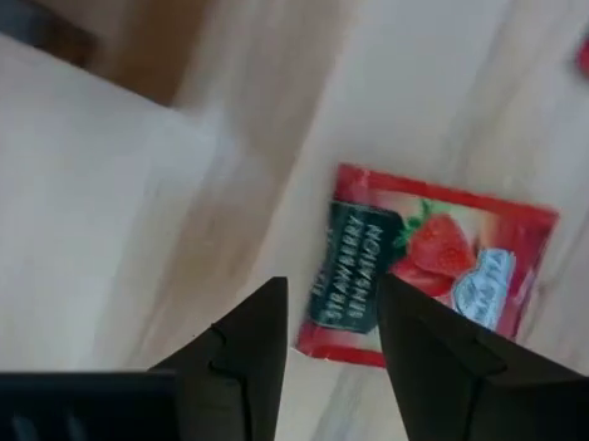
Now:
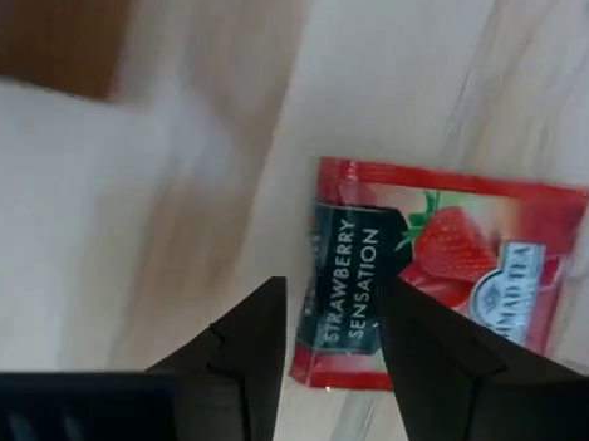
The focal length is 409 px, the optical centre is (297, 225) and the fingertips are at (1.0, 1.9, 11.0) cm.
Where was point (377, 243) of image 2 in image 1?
[379, 239]
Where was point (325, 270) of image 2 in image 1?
[334, 258]
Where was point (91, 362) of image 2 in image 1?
[123, 344]
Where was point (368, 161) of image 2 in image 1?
[378, 171]
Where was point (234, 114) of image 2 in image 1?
[264, 138]
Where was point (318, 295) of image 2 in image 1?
[326, 278]
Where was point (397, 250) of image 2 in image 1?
[395, 246]
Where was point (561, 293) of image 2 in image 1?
[530, 297]
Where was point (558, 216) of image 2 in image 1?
[529, 232]
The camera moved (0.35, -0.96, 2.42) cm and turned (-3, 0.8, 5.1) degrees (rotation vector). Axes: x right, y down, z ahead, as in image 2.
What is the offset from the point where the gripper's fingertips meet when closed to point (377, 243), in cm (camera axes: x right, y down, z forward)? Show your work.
In image 1: (379, 239)
Lens distortion: small
With the camera's turn undone = (379, 239) rotated by (3, -0.8, -5.1) degrees = (373, 211)
Parallax in y = 211 - 243 = -32 px
Pixels from centre = 211 - 225 = -14 px
Depth = (focal length * move down - pixels from centre * move ahead) / parallax = (409 * (-0.96) - (-14) * 2.42) / (-32) = (-392.64 - (-33.88)) / (-32) = -358.76 / (-32) = 11.2 cm
Right of the camera = (x - centre x) * depth / focal length = (377 - 297) * 11.2 / 409 = 2.2 cm
Down from the camera = (y - centre y) * depth / focal length = (243 - 225) * 11.2 / 409 = 0.5 cm
Offset = (right, down, depth) - fingertips = (2.2, 0.5, 11.2) - (1.0, 1.9, 11.0) = (1.2, -1.4, 0.2) cm
Between the fingers? maybe
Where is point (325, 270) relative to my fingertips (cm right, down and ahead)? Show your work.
In image 1: (334, 258)
Lens distortion: small
With the camera's turn undone = (334, 258) rotated by (3, -0.8, -5.1) degrees = (330, 233)
Parallax in y = 233 - 270 = -37 px
Pixels from centre = 233 - 225 = 8 px
Depth = (focal length * move down - pixels from centre * move ahead) / parallax = (409 * (-0.96) - 8 * 2.42) / (-37) = (-392.64 - 19.36) / (-37) = -412 / (-37) = 11.1 cm
Right of the camera = (x - centre x) * depth / focal length = (325 - 297) * 11.1 / 409 = 0.8 cm
Down from the camera = (y - centre y) * depth / focal length = (270 - 225) * 11.1 / 409 = 1.2 cm
Offset = (right, down, depth) - fingertips = (0.8, 1.2, 11.1) - (1.0, 1.9, 11.0) = (-0.2, -0.7, 0.1) cm
Between the fingers? yes
